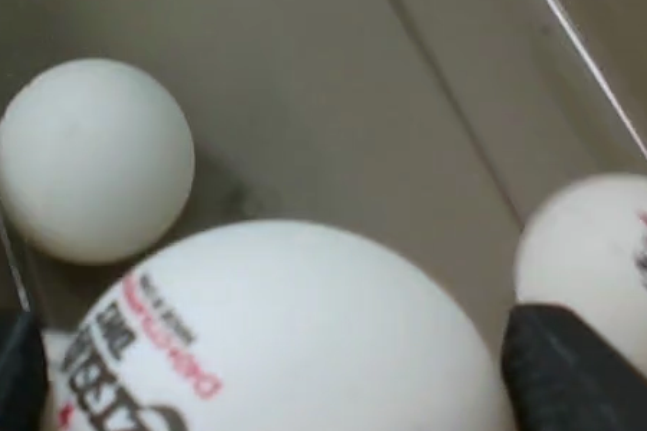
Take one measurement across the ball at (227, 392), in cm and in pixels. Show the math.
Real size ≈ 3.5 cm
Edge pixels: (52, 392), (505, 392)
Apparent size = 505 - 52 = 453 px
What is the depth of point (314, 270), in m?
0.100
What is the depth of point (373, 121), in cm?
28.2
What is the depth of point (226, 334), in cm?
9.5
